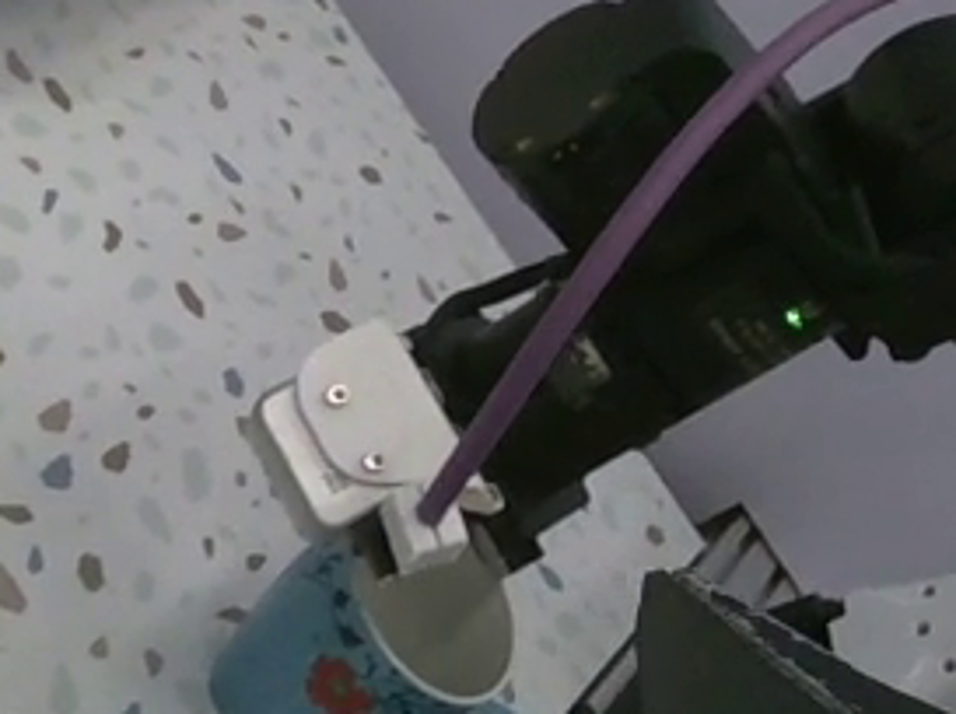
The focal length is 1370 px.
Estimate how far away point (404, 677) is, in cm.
45.9
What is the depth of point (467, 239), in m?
0.857
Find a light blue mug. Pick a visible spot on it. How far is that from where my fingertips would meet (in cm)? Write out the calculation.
Where the fingertips would meet: at (237, 579), depth ≈ 14.8 cm
Light blue mug: at (348, 659), depth ≈ 47.1 cm
Ahead = object depth − fingertip depth = 47.1 − 14.8 = 32.3 cm
Right of the fingertips ≈ 2.0 cm
Down from the fingertips ≈ 8.1 cm
Straight-line distance = √(ahead² + right² + down²) = √(32.3² + 2.0² + 8.1²) = 33.4 cm
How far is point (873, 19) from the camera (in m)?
0.786
